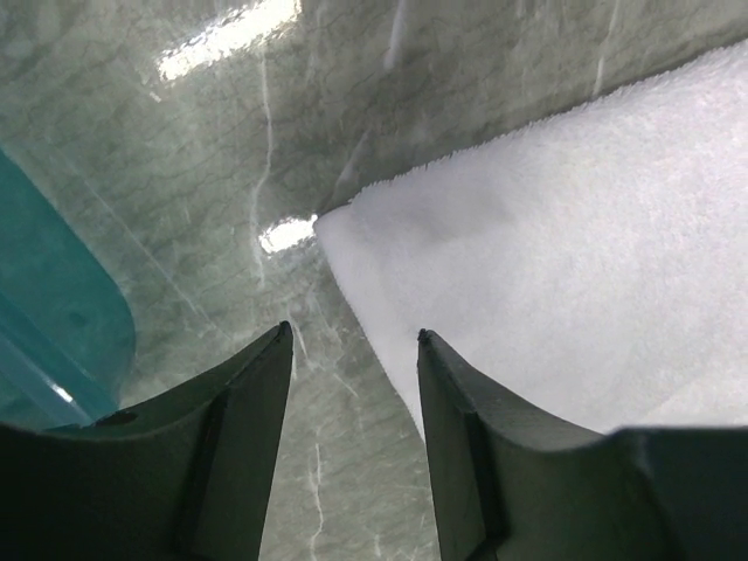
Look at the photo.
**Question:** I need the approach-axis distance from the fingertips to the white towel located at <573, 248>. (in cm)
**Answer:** The white towel located at <573, 248> lies ahead of the gripper tips, along the gripper axis, by 5 centimeters.

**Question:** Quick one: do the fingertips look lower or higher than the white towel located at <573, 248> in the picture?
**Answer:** The fingertips are lower in the picture.

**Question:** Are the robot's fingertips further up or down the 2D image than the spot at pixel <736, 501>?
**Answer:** The robot's fingertips are further up in the 2D image.

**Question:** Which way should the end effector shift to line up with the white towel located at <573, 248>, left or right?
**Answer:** In this image, the white towel located at <573, 248> sits on the gripper's right.

